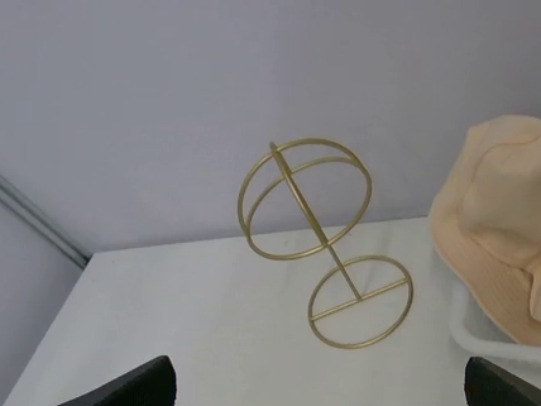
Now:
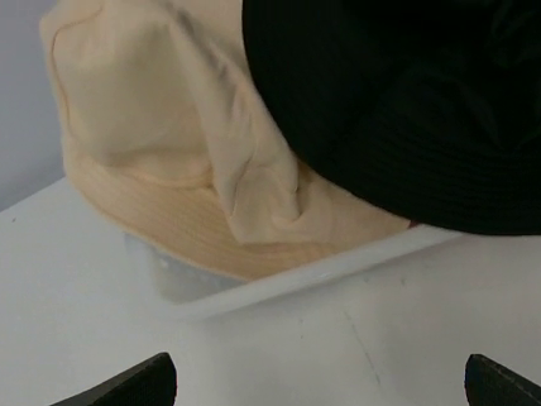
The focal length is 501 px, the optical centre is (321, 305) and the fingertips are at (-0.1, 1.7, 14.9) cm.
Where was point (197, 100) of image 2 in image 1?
out of view
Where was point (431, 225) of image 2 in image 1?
out of view
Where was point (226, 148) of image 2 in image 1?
out of view
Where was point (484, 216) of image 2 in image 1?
out of view
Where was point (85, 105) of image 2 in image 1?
[485, 190]
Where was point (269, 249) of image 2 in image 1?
out of view
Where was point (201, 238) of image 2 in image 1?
[502, 302]
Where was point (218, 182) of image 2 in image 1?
out of view
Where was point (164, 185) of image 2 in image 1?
[495, 256]
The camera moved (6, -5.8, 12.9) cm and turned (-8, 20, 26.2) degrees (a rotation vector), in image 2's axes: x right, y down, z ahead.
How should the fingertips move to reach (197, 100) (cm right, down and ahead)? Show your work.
In image 1: out of view, so can't triangulate
Depth by eye: about 25.0 cm
Right of the camera = (x - centre x) * depth / focal length = (197 - 321) * 25.0 / 501 = -6.2 cm
Down from the camera = (y - centre y) * depth / focal length = (100 - 305) * 25.0 / 501 = -10.2 cm
Offset = (right, down, depth) - fingertips = (-6.2, -10.2, 25.0) - (-0.1, 1.7, 14.9) = (-6.1, -11.9, 10.1) cm
If I closed now, would that point be between the fingertips? no
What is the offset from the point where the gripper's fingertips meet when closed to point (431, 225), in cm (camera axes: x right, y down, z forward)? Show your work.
In image 1: out of view, so can't triangulate
Depth by eye: about 26.4 cm
Right of the camera = (x - centre x) * depth / focal length = (431 - 321) * 26.4 / 501 = 5.8 cm
Down from the camera = (y - centre y) * depth / focal length = (225 - 305) * 26.4 / 501 = -4.2 cm
Offset = (right, down, depth) - fingertips = (5.8, -4.2, 26.4) - (-0.1, 1.7, 14.9) = (5.9, -5.9, 11.5) cm
If I closed now, would that point be between the fingertips? no
